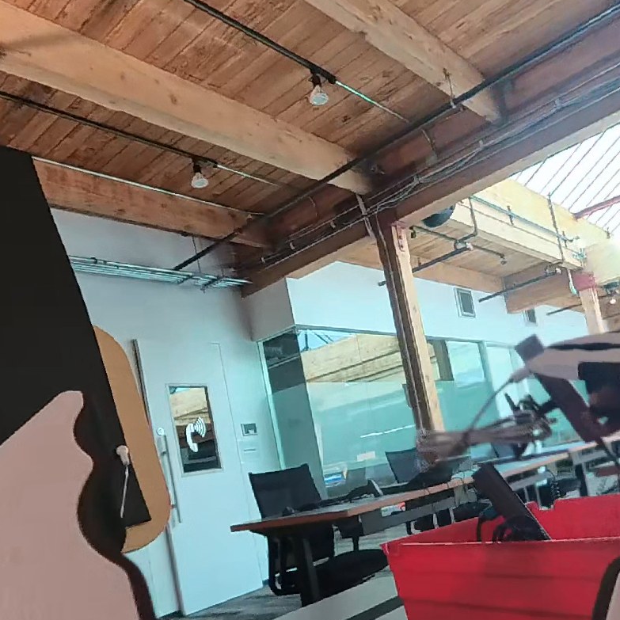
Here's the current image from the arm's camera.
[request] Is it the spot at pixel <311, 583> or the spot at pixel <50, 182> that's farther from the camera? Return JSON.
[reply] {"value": "spot at pixel <50, 182>"}
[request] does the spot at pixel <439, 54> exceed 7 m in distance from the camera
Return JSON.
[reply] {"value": false}
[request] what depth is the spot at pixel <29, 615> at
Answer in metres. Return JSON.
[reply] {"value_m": 0.07}
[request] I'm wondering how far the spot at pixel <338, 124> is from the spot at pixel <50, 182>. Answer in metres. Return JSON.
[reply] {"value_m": 2.10}
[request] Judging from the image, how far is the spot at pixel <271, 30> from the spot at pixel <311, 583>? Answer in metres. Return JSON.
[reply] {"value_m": 3.10}
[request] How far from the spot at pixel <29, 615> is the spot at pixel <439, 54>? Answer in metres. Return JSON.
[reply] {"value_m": 4.57}
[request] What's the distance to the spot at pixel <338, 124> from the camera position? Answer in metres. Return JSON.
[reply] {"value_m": 5.12}
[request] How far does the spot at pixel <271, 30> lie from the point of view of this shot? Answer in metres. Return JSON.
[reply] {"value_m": 4.06}
